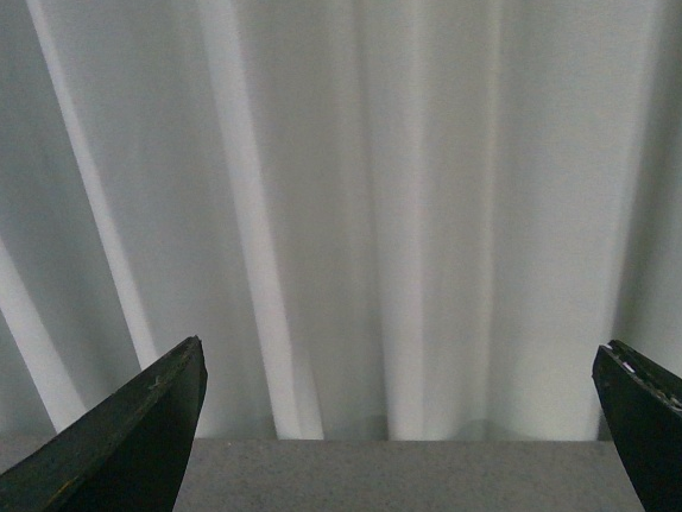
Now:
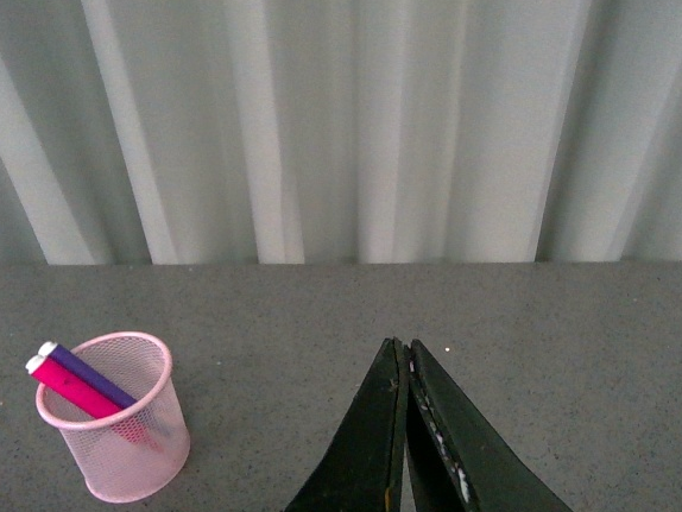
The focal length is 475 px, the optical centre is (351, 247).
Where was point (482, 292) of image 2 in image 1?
[533, 491]
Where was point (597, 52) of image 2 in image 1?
[651, 210]
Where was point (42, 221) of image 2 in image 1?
[47, 393]
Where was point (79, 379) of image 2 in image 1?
out of view
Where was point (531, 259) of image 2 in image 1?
[593, 437]
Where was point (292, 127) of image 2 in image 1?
[301, 302]
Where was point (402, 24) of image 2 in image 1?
[415, 199]
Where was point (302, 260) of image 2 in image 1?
[320, 435]
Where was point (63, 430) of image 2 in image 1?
out of view
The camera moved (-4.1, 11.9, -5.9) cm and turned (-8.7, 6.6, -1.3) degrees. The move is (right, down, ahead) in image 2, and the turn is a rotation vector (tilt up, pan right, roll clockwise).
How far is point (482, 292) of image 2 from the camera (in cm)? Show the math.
In image 1: (533, 491)
Lens distortion: small
With the camera's turn undone = (533, 491) rotated by (8.7, -6.6, 1.3) degrees = (459, 402)
Shift in y = 402 - 292 = 110 px
Pixels from centre = 402 - 247 = 155 px
Depth = (focal length * move down - pixels from centre * move ahead) / shift = (475 * 11.9 - 155 * (-5.9)) / 110 = (5652.5 - (-914.5)) / 110 = 6567 / 110 = 59.7 cm
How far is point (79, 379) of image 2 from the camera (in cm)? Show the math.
In image 1: out of view, so can't triangulate
Estimated depth: about 33.3 cm
